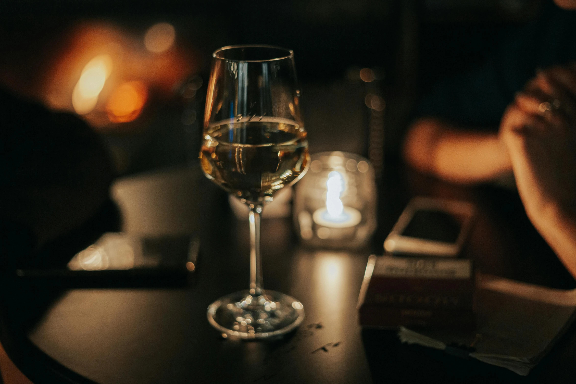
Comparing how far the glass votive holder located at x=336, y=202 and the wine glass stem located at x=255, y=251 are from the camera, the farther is the glass votive holder.
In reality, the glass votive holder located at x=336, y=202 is 76 millimetres wide.
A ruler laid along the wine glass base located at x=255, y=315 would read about 72 millimetres.
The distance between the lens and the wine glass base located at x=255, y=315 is 638 millimetres.
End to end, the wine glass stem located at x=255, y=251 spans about 69 millimetres.
